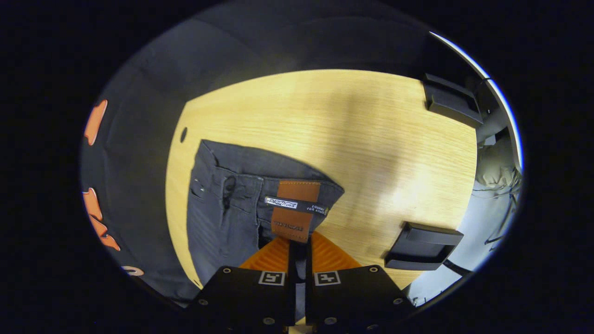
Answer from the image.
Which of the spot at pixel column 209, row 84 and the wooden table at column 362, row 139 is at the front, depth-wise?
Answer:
The wooden table at column 362, row 139
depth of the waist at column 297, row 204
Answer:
12.4 cm
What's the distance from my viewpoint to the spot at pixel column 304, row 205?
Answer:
12.1 cm
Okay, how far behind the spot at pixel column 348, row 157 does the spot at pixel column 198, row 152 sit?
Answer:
12.3 cm
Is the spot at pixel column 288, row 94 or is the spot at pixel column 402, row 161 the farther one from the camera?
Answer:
The spot at pixel column 288, row 94
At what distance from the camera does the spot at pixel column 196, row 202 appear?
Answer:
26.5 cm
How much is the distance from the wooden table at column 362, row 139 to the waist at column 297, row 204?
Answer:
10.7 cm
